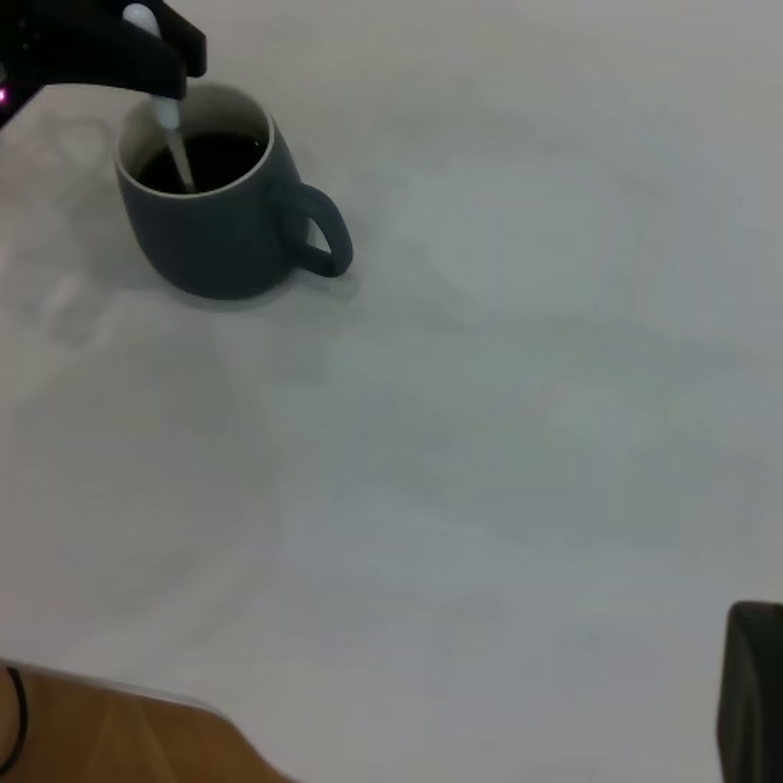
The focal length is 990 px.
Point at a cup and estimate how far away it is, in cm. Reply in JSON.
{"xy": [229, 243], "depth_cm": 53.0}
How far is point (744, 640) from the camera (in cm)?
11.2
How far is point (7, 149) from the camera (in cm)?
62.4
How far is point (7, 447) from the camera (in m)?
0.521
